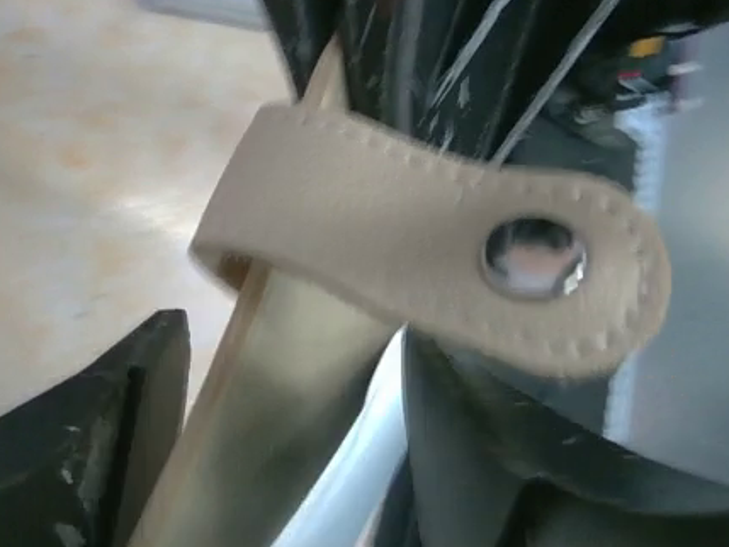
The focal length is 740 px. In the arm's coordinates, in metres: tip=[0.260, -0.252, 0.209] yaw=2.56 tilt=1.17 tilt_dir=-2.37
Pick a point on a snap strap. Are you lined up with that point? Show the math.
Snap strap: at (405, 223)
Spot straight below the gripper: (87, 383)
Offset right in the image: about -0.023 m, after correcting for the viewing angle (in raw pixels, the point is right of the landing spot)
Offset up in the image: about 0.003 m
Image right, in the arm's axes = (cos(yaw), sin(yaw)) = (cos(2.56), sin(2.56)) = (-0.836, 0.549)
Image up, in the arm's axes = (-sin(yaw), cos(yaw)) = (-0.549, -0.836)
Move = offset right * image right + offset up * image up = -0.023 * (-0.836, 0.549) + 0.003 * (-0.549, -0.836) = (0.018, -0.015) m
New position = tip + move = (0.260, -0.252) + (0.018, -0.015) = (0.278, -0.267) m
Length of the move = sqrt(0.018^2 + (-0.015)^2) = 0.023 m
Lined up (within 0.02 m)? 0.023 >= 0.02, so no
